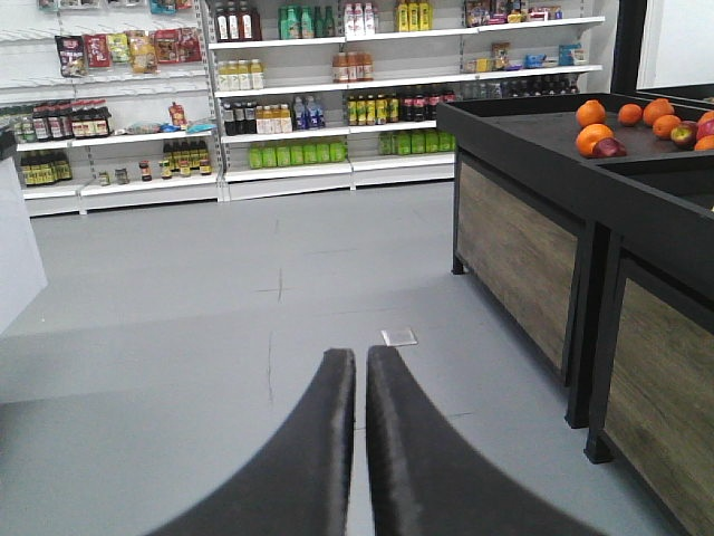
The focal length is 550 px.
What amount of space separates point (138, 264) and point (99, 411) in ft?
4.227

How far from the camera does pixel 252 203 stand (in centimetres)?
387.1

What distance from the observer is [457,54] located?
422.9 centimetres

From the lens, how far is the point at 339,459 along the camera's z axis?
0.076 metres

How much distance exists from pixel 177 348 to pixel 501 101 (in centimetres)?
160.6

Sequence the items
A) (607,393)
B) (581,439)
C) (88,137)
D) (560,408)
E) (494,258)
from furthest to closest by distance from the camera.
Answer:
1. (88,137)
2. (494,258)
3. (560,408)
4. (581,439)
5. (607,393)

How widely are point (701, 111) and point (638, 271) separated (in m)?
1.024

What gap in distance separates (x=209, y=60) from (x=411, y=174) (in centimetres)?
166.0

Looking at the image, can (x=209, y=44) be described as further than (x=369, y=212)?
Yes

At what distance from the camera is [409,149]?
4249 mm

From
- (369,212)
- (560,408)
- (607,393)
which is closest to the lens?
(607,393)

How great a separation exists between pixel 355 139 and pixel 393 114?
0.352m

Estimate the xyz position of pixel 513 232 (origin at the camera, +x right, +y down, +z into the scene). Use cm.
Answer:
(51.2, -5.5, 179.9)

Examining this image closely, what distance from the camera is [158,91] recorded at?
399.3 centimetres

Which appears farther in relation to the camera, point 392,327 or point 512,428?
point 392,327

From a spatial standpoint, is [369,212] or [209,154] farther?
[209,154]

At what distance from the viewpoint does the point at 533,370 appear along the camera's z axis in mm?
1802

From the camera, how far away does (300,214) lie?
3563 millimetres

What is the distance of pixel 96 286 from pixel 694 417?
249.3cm

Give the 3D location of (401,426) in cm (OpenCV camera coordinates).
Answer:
(0.7, 2.7, 8.5)

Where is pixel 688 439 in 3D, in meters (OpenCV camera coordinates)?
(0.615, 0.351, 1.030)

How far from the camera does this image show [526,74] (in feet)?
13.171

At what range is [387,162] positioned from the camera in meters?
4.120
